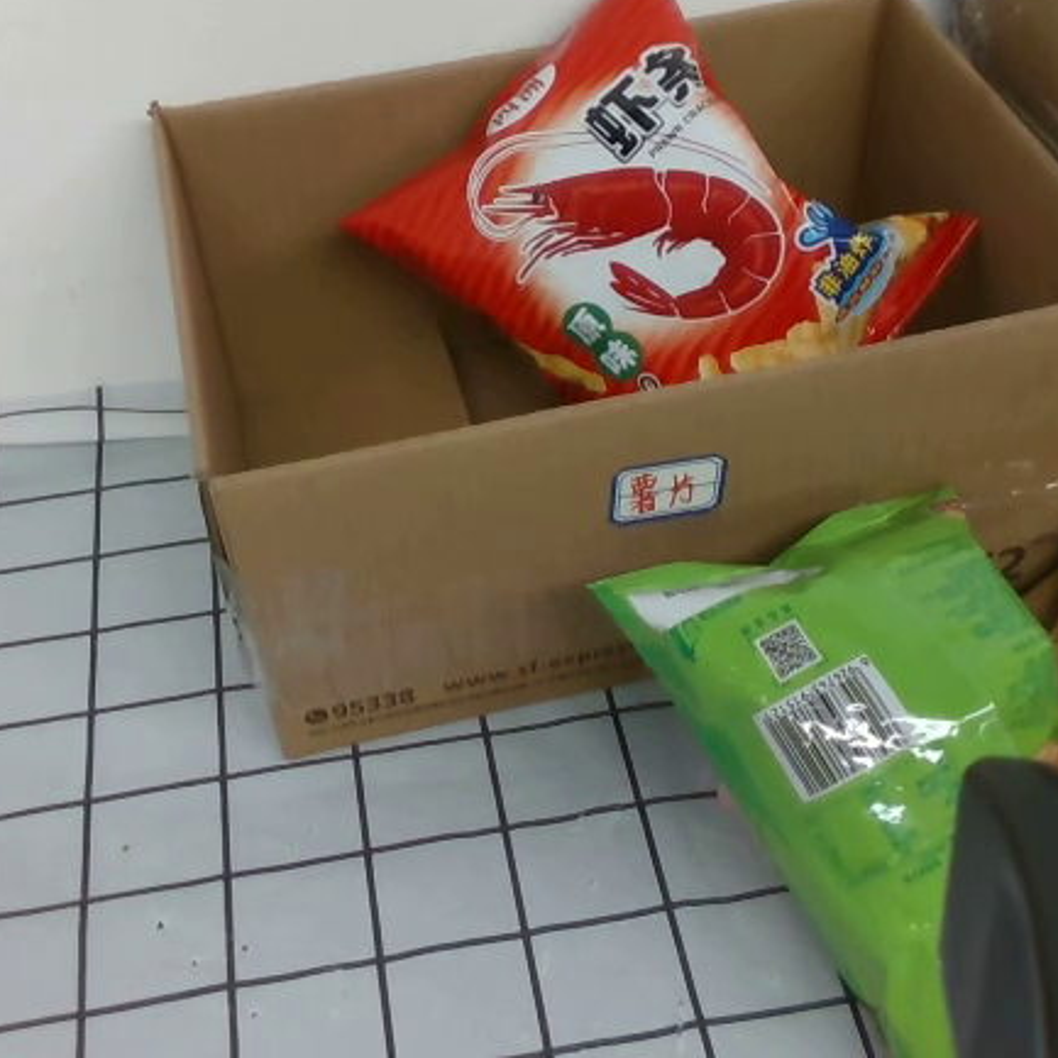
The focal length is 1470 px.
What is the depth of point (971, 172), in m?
0.575
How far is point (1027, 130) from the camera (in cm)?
53.8
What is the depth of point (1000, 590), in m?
0.445
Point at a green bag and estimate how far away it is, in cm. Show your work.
Position in the image: (839, 719)
Edges: (759, 829), (1052, 640)
Size in the image = √((1052 − 759)² + (829 − 640)²) = 349 px
Real size ≈ 10.2 cm
Depth = focal length × real size / size in the image = 1470 × 10.2 / 349 = 43.0 cm
